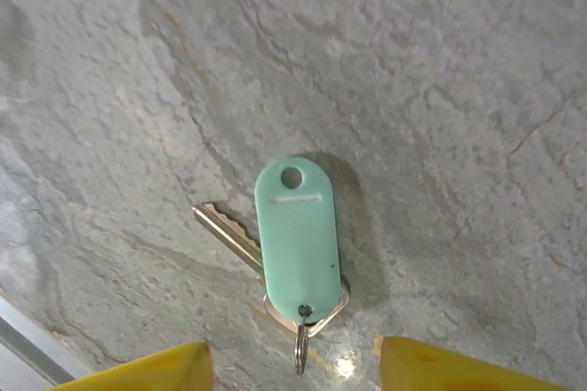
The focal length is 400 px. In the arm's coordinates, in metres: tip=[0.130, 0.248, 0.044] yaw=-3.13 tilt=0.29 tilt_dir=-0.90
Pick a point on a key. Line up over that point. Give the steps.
Key: pixel (296, 229)
Where the gripper would land: (311, 310)
Error right in the image ≈ -0.005 m
Error up in the image ≈ 0.024 m
Image right, in the arm's axes = (cos(yaw), sin(yaw)) = (cos(-3.13), sin(-3.13)) = (-1.000, -0.012)
Image up, in the arm's axes = (-sin(yaw), cos(yaw)) = (0.012, -1.000)
Move = error right · image right + error up · image up = -0.005 · (-1.000, -0.012) + 0.024 · (0.012, -1.000) = (0.005, -0.024) m
Target = tip + move = (0.130, 0.248) + (0.005, -0.024) = (0.135, 0.224) m
Distance to move = √(0.005² + (-0.024)²) = 0.025 m
Lined up before moving (within 0.02 m)? 0.025 ≥ 0.02, so no
